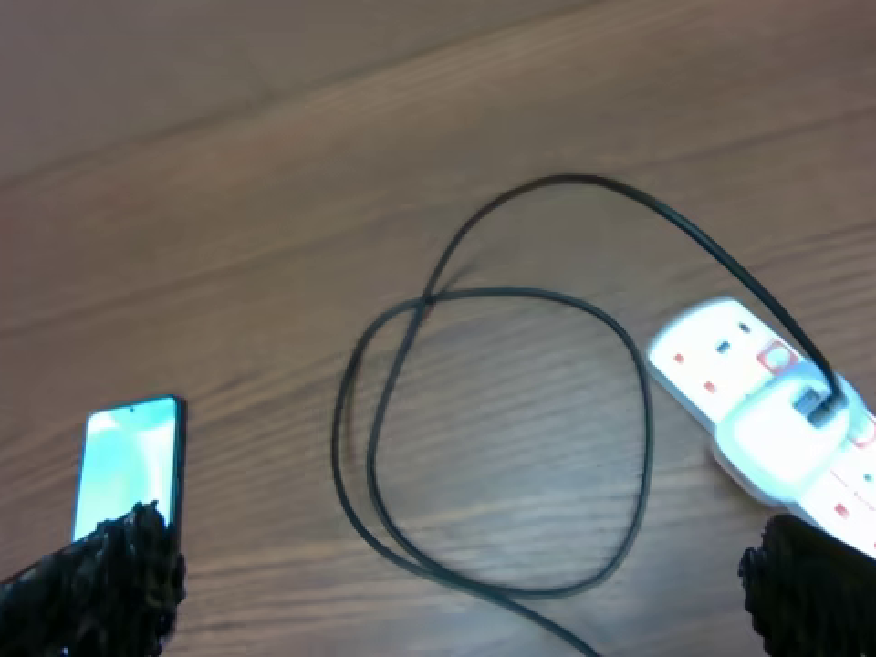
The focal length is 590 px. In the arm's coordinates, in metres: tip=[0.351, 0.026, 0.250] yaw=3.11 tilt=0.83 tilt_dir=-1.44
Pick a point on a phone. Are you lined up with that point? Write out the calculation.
Phone: at (134, 446)
Where the gripper would land, going straight down: (559, 558)
Gap right in the picture ~ -0.286 m
Gap up in the picture ~ 0.071 m
Picture right, in the arm's axes = (cos(yaw), sin(yaw)) = (cos(3.11), sin(3.11)) = (-1.000, 0.032)
Picture up, in the arm's axes = (-sin(yaw), cos(yaw)) = (-0.032, -1.000)
Move = gap right * picture right + gap up * picture up = -0.286 * (-1.000, 0.032) + 0.071 * (-0.032, -1.000) = (0.284, -0.080) m
New position = tip + move = (0.351, 0.026) + (0.284, -0.080) = (0.635, -0.054) m
Distance to move = sqrt(0.284**2 + (-0.080)**2) = 0.295 m
Lined up (within 0.02 m)? 0.295 >= 0.02, so no
